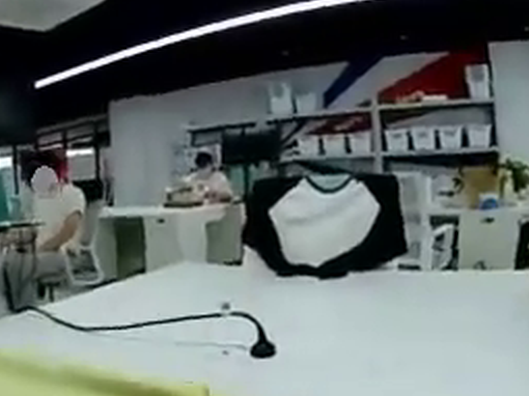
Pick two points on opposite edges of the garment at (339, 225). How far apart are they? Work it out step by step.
Physical span ≈ 45.6 cm
Endpoints: (245, 230), (402, 223)
Span in pixels = √((402 − 245)² + (230 − 223)²) = 157 px
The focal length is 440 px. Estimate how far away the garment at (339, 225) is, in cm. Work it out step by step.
Depth = focal length × physical span ÷ span in pixels = 440 × 45.6 ÷ 157 = 127.8 cm
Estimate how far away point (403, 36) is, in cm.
484.3
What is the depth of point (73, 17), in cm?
346.4
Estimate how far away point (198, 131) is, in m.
6.168
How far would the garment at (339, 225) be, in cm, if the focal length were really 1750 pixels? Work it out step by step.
Depth = focal length × physical span ÷ span in pixels = 1750 × 45.6 ÷ 157 = 508.3 cm
